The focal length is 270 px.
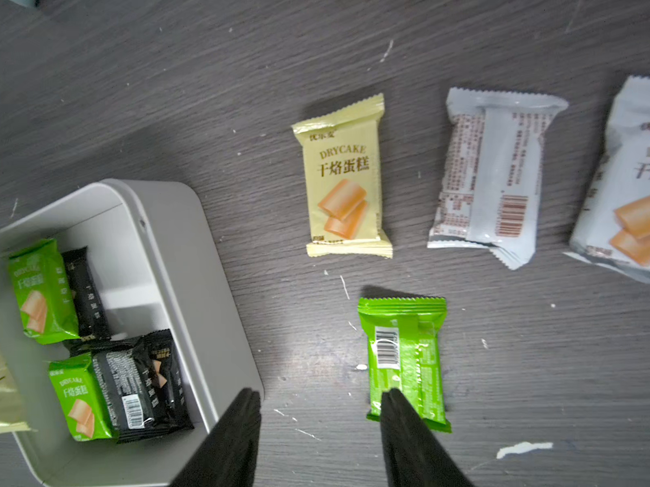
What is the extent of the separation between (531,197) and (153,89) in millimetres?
253

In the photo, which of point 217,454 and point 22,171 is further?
point 22,171

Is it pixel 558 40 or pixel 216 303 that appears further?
pixel 216 303

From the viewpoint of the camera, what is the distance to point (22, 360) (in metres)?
0.217

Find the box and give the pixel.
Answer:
(186, 262)

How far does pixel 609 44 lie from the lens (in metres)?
0.133

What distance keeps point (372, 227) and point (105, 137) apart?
0.728 feet

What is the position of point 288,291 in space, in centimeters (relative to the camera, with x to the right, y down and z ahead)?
(-2.7, 3.3, 20.2)

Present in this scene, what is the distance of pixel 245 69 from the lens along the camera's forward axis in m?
0.182

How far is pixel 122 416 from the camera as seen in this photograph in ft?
0.704

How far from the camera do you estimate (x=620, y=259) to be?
0.438ft

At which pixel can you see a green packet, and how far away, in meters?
(406,363), 0.172 meters

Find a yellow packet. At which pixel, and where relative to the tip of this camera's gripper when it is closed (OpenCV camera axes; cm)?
[343, 177], offset (0.9, -8.8, 6.8)

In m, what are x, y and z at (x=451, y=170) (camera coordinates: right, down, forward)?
(0.069, -0.038, 0.149)

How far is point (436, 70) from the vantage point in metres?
0.154

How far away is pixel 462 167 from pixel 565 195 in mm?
60

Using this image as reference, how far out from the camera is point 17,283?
0.219m

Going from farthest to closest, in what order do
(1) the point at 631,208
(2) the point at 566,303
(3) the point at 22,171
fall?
(3) the point at 22,171 > (2) the point at 566,303 > (1) the point at 631,208

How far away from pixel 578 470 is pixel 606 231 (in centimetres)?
14.6

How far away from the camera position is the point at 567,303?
0.157m
